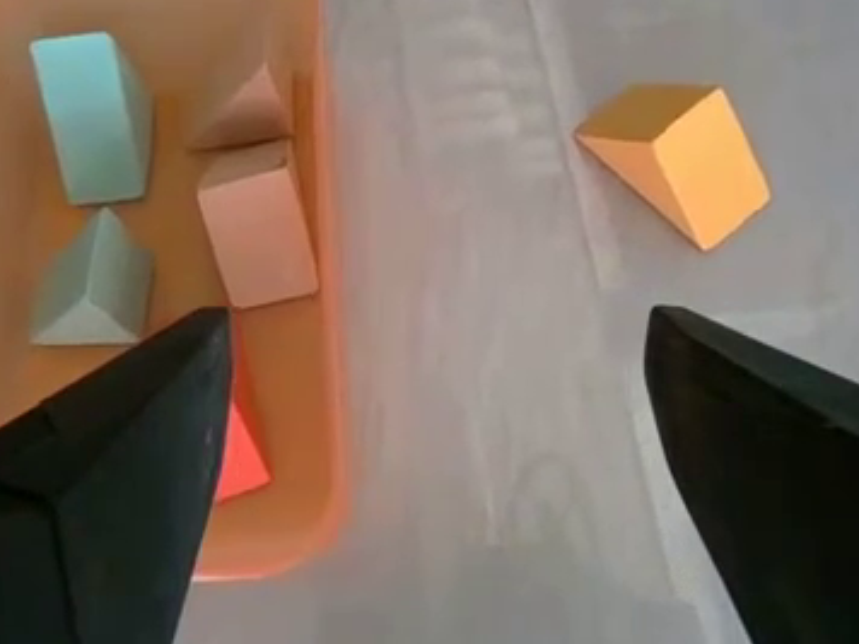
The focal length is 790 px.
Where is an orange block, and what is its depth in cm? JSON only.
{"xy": [684, 160], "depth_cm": 23.1}
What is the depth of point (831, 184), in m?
0.246
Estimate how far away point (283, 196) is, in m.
0.242
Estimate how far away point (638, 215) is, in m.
0.251
